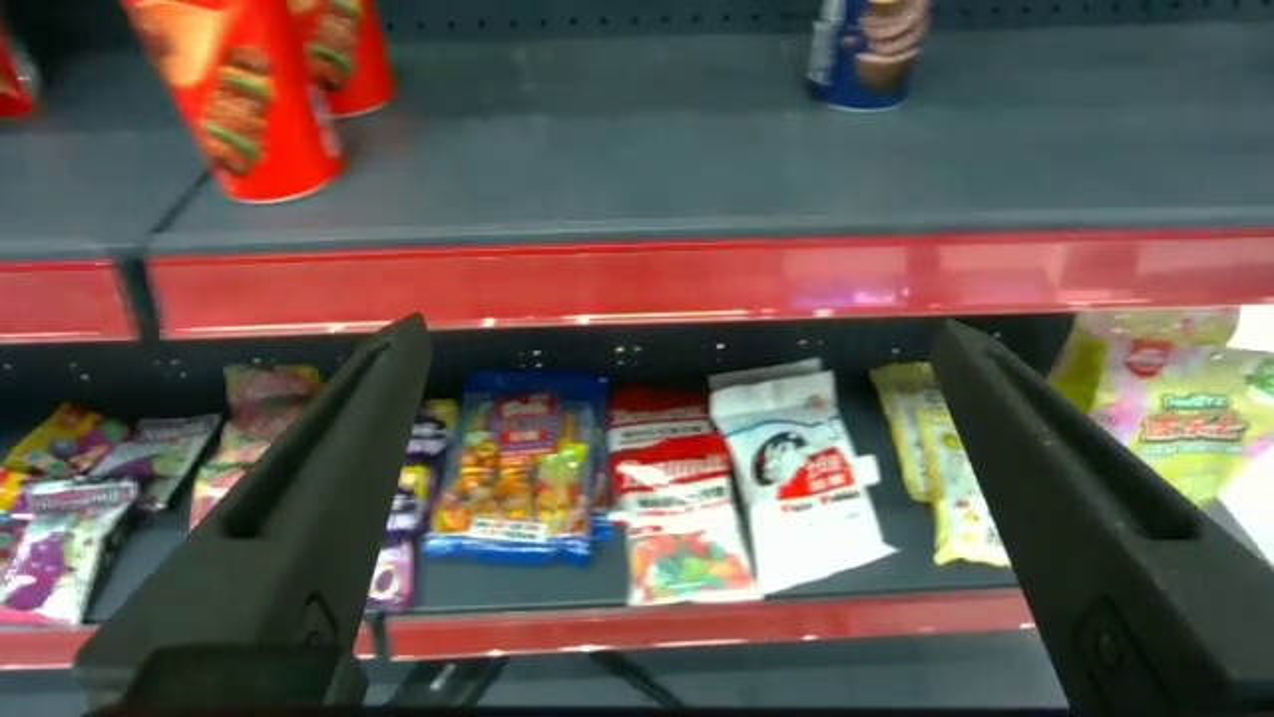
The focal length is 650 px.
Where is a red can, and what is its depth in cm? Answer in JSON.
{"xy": [223, 42], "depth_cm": 29.6}
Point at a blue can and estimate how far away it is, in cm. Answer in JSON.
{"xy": [868, 30], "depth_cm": 38.9}
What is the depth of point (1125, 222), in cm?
32.1
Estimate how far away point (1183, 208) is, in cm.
32.6
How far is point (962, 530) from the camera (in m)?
0.641
